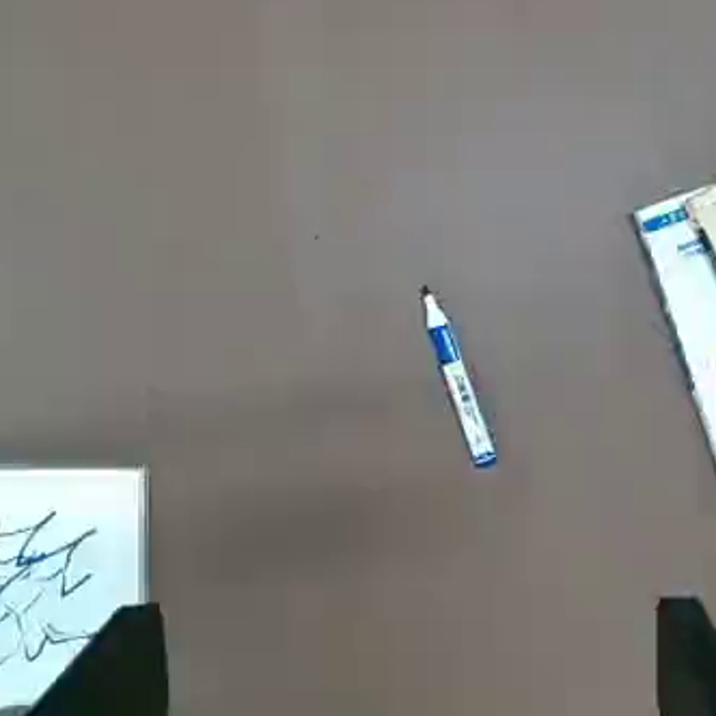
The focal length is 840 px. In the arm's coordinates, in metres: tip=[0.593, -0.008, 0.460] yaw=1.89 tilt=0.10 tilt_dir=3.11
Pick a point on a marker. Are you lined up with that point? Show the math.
Marker: pixel (462, 378)
Going straight down, the gripper lands at: (433, 376)
Error right in the picture ≈ 0.021 m
Error up in the picture ≈ -0.001 m
Picture right, in the arm's axes = (cos(yaw), sin(yaw)) = (cos(1.89), sin(1.89)) = (-0.314, 0.949)
Picture up, in the arm's axes = (-sin(yaw), cos(yaw)) = (-0.949, -0.314)
Move = error right · picture right + error up · picture up = 0.021 · (-0.314, 0.949) + (-0.001) · (-0.949, -0.314) = (-0.006, 0.020) m
Goal = tip + move = (0.593, -0.008) + (-0.006, 0.020) = (0.587, 0.012) m
Length of the move = √((-0.006)² + 0.020²) = 0.021 m
Lined up (within 0.02 m)? 0.021 ≥ 0.02, so no
